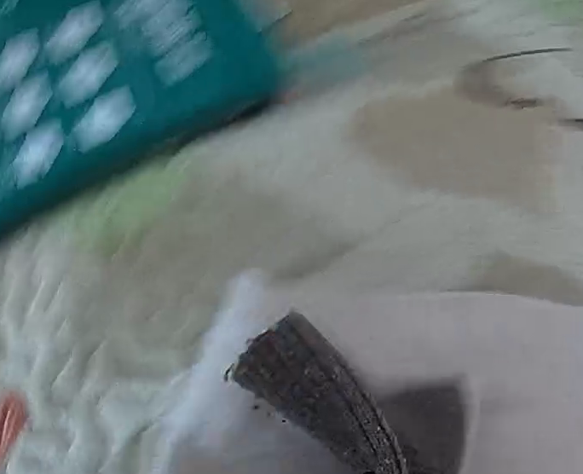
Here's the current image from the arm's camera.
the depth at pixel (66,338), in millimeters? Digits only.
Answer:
199
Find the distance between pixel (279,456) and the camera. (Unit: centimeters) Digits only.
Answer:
16.0
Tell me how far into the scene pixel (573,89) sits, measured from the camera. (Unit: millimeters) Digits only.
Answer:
307
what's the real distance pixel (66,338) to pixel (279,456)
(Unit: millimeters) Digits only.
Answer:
102
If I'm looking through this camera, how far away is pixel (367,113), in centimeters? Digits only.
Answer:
28.6
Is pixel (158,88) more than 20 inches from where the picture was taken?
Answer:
Nope.
